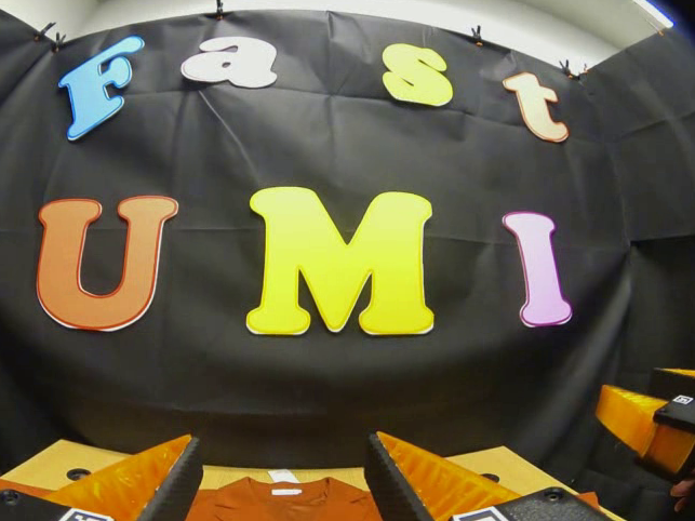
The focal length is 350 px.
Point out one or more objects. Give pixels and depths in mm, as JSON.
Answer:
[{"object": "wooden table", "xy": [65, 463], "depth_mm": 405}]

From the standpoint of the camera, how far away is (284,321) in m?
0.567

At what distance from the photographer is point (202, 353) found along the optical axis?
0.533m

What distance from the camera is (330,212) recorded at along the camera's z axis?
617mm

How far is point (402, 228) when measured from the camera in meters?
0.634

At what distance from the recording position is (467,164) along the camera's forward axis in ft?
2.297

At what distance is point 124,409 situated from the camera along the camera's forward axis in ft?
1.641

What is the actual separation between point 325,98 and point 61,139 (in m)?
0.605

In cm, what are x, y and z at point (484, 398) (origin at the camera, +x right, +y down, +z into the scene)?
(29.9, 31.1, 63.1)

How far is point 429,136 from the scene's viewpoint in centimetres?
69.4

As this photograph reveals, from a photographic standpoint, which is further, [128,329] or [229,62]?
[229,62]

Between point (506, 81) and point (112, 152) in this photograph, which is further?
point (506, 81)

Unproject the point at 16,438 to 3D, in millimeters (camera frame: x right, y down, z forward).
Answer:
(-754, 454, 412)

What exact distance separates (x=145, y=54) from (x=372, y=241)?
76.2 cm

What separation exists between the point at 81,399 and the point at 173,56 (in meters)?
0.907

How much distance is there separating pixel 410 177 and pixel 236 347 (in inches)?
19.16

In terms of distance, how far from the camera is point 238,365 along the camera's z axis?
1.776 feet
